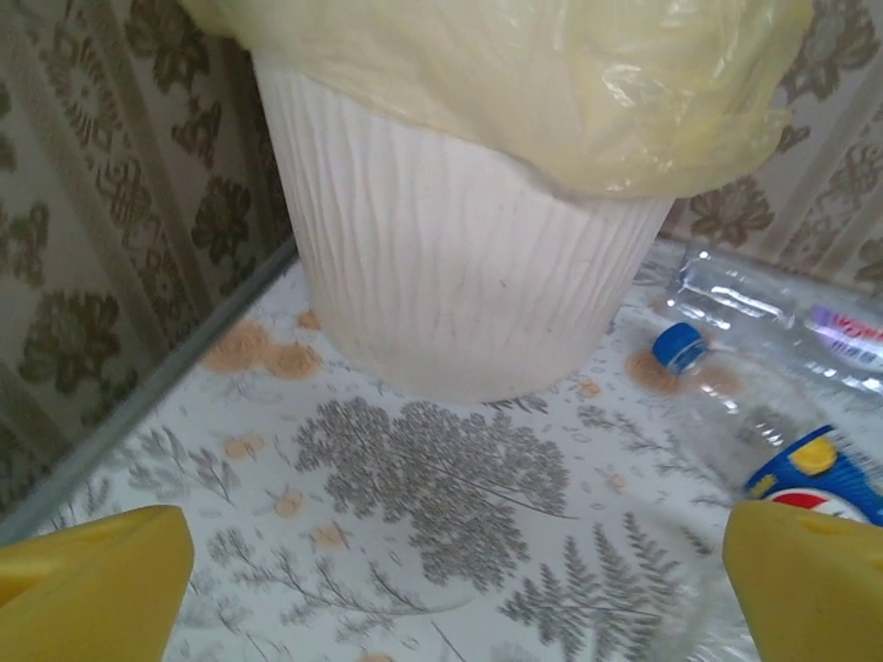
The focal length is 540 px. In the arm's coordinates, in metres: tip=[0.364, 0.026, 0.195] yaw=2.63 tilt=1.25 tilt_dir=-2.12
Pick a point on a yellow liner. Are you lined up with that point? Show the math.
Yellow liner: at (578, 82)
Where the gripper would land, going straight down: below the image
Error right in the image ≈ 0.037 m
Error up in the image ≈ 0.126 m
Image right, in the arm's axes = (cos(yaw), sin(yaw)) = (cos(2.63), sin(2.63)) = (-0.872, 0.490)
Image up, in the arm's axes = (-sin(yaw), cos(yaw)) = (-0.490, -0.872)
Move = error right × image right + error up × image up = 0.037 × (-0.872, 0.490) + 0.126 × (-0.490, -0.872) = (-0.094, -0.092) m
Target = tip + move = (0.364, 0.026) + (-0.094, -0.092) = (0.270, -0.066) m
Length of the move = √((-0.094)² + (-0.092)²) = 0.132 m
Lined up (within 0.02 m)? 0.132 ≥ 0.02, so no
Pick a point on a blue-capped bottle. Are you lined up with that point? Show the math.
Blue-capped bottle: at (756, 417)
Where the gripper would land, going straight down: below the image
Error right in the image ≈ 0.215 m
Error up in the image ≈ 0.163 m
Image right, in the arm's axes = (cos(yaw), sin(yaw)) = (cos(2.63), sin(2.63)) = (-0.872, 0.490)
Image up, in the arm's axes = (-sin(yaw), cos(yaw)) = (-0.490, -0.872)
Move = error right × image right + error up × image up = 0.215 × (-0.872, 0.490) + 0.163 × (-0.490, -0.872) = (-0.267, -0.037) m
Target = tip + move = (0.364, 0.026) + (-0.267, -0.037) = (0.097, -0.011) m
Length of the move = √((-0.267)² + (-0.037)²) = 0.270 m
Lined up (within 0.02 m)? 0.270 ≥ 0.02, so no
